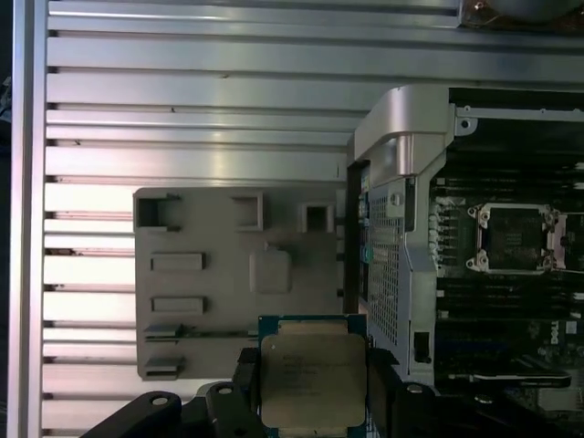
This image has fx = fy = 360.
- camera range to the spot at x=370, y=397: 14.1 centimetres
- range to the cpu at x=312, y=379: 14.7 centimetres
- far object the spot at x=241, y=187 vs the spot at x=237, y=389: the spot at x=241, y=187
